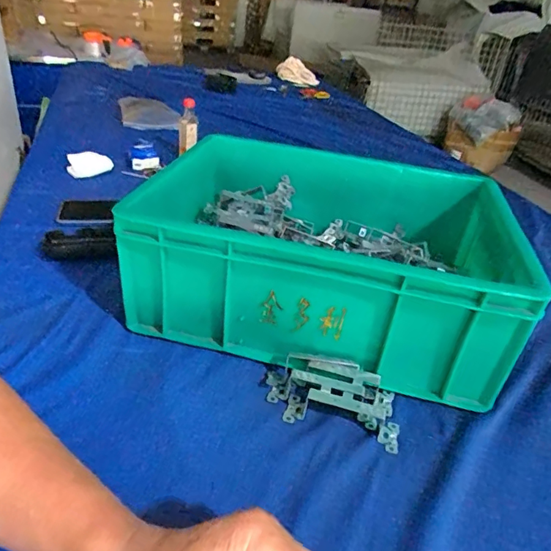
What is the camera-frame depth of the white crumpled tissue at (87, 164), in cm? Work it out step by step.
Edge pixels: (66, 168), (113, 163)
Physical size across the line of sight ≈ 8.8 cm
Size in pixels = √((113 - 66)² + (168 - 163)²) = 47 px
Focal length ≈ 470 px
Distance = focal length · physical size / size in pixels = 470 · 8.8 / 47 = 88.0 cm
